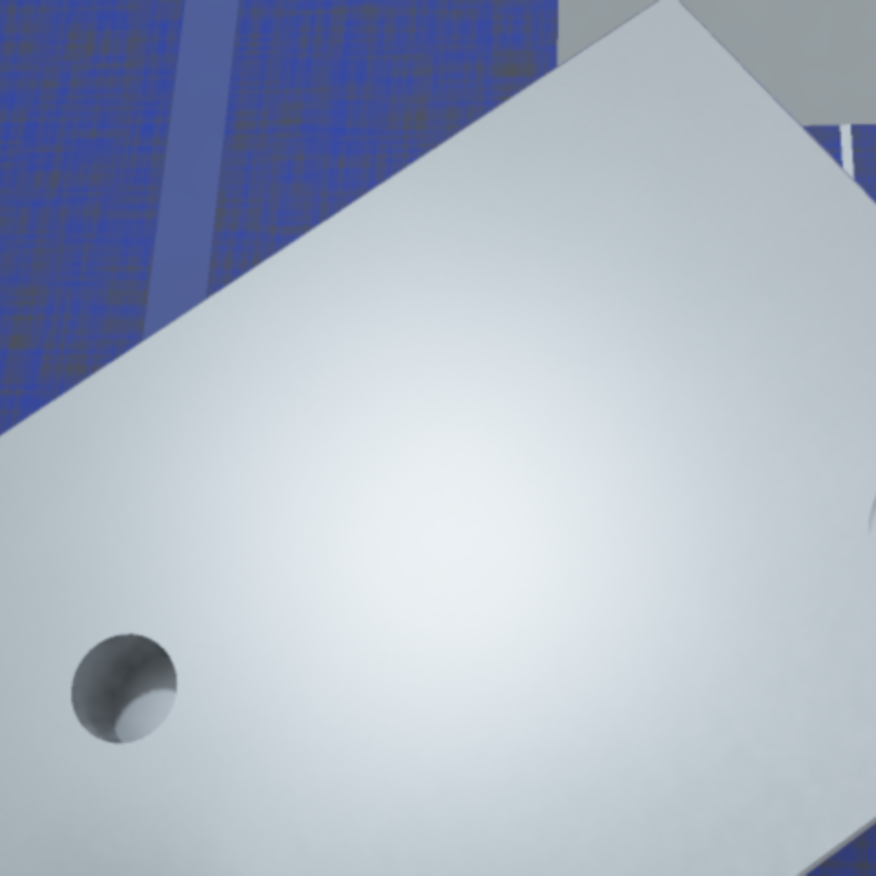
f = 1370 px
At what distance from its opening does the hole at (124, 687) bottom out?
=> 1.4 centimetres
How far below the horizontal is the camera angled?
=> 69°
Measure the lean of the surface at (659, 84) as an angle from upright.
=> 90°
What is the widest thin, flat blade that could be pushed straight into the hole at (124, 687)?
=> 1.2 centimetres
